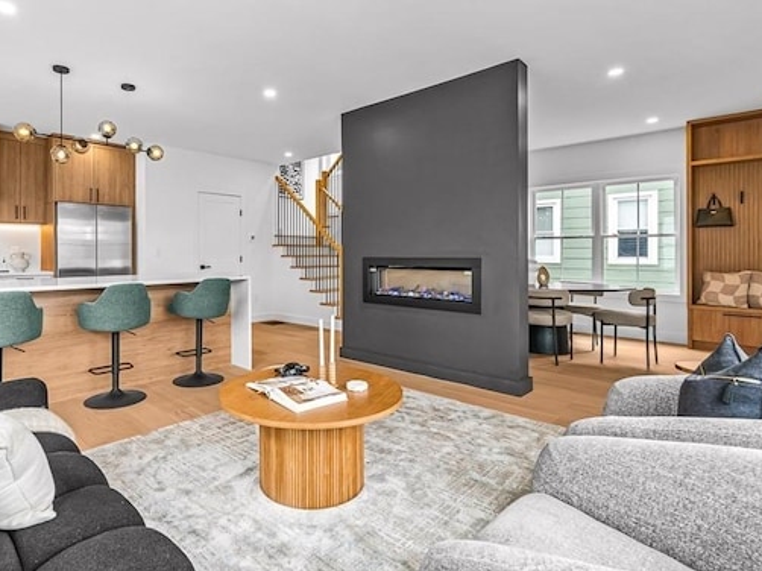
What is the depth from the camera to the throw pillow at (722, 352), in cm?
183.9
